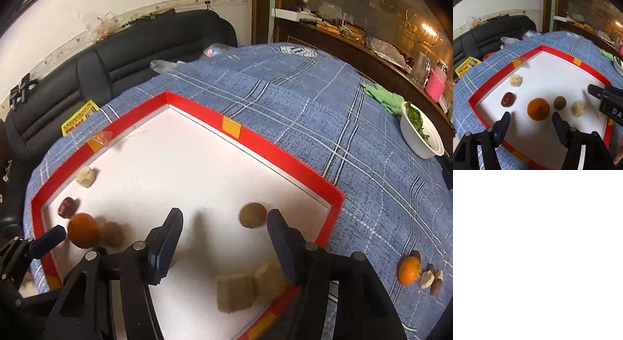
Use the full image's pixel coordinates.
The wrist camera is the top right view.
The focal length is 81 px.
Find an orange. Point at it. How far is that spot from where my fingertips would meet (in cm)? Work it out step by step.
Where the fingertips would meet: pixel (529, 113), depth ≈ 13.1 cm
Orange: pixel (538, 109), depth ≈ 10.3 cm
Forward = object depth − fingertip depth = 10.3 − 13.1 = -2.8 cm
Right of the fingertips ≈ 1.1 cm
Down from the fingertips ≈ -1.3 cm
Distance = √(forward² + right² + down²) = √((-2.8)² + 1.1² + (-1.3)²) = 3.3 cm
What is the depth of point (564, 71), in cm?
18.9
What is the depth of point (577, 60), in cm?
18.9
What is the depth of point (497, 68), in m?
0.191
